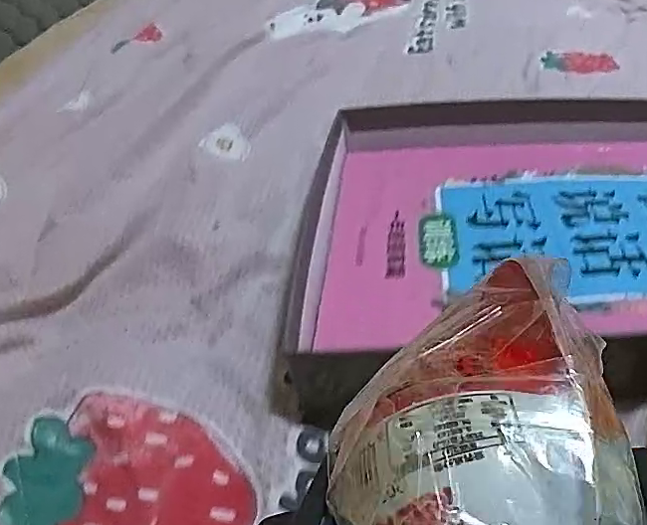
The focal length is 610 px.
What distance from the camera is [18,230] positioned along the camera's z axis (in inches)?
14.78

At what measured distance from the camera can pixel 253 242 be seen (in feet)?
1.111

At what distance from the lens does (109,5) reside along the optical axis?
0.831 meters

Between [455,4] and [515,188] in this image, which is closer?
[515,188]

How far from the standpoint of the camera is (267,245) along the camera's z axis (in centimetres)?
33.5

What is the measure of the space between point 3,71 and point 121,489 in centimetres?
68.6

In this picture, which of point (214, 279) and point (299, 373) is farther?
point (214, 279)

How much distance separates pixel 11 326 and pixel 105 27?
1.747 feet

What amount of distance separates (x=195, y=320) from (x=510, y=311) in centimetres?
22.5

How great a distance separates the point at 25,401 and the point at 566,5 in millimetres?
650

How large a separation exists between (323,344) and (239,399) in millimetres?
43

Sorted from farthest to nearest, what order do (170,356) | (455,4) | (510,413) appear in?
1. (455,4)
2. (170,356)
3. (510,413)

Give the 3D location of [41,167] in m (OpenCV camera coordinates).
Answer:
(-0.224, -0.074, 0.441)

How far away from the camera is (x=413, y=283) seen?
28.8 centimetres

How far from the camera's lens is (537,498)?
7.1cm

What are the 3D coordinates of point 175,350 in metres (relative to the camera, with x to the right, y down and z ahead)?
(-0.071, 0.040, 0.284)

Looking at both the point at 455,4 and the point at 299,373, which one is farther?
the point at 455,4

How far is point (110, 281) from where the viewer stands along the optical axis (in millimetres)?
331

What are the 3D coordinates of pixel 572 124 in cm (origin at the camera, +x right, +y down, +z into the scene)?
(16.3, -9.5, 38.1)

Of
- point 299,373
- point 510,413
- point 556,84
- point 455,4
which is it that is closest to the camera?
point 510,413

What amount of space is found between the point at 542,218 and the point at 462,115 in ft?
0.361

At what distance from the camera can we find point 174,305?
0.311 m

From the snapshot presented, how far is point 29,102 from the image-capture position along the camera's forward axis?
0.559 m
